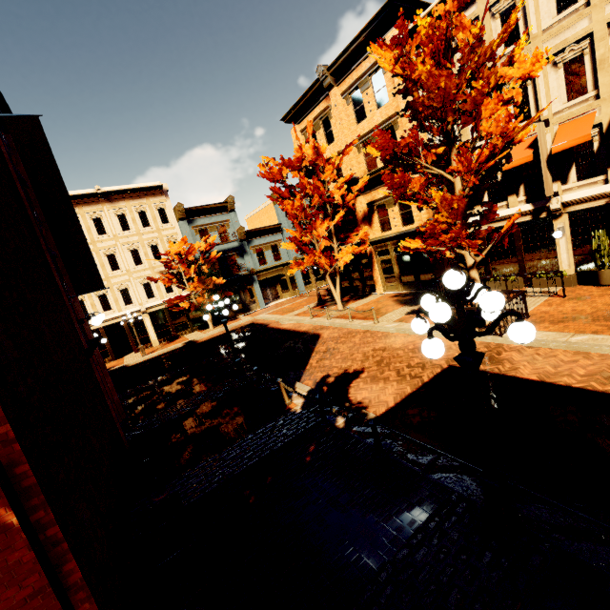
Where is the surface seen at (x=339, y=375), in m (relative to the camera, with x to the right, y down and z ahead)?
(1.25, 2.51, 10.93)

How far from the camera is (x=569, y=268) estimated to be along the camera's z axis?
522 inches

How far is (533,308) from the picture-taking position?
459 inches

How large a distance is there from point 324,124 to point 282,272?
15072 millimetres

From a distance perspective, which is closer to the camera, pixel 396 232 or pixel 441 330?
pixel 441 330

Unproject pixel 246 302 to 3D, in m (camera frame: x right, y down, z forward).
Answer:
(-5.97, -0.24, 31.05)

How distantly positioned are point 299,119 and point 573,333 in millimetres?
22810

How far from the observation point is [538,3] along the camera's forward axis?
454 inches

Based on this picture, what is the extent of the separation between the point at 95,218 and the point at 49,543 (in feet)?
90.9

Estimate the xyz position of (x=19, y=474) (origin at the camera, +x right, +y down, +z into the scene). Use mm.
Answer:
(-2737, 1622, 2924)

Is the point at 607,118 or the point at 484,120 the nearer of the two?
the point at 484,120

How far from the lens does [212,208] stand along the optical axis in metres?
28.8

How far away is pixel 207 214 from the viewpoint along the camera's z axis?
95.1 feet

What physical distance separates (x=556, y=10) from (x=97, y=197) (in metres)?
29.3

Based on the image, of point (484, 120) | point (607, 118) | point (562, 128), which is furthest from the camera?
point (562, 128)

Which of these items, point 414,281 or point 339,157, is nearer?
point 339,157

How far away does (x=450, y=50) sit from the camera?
7945mm

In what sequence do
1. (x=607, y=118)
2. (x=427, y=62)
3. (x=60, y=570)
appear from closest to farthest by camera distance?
(x=60, y=570) → (x=427, y=62) → (x=607, y=118)

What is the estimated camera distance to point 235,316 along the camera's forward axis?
30.3m

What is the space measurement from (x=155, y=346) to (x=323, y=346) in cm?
1886

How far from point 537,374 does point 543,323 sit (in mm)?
3402

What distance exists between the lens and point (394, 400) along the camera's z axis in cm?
835

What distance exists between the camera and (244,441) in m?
8.14
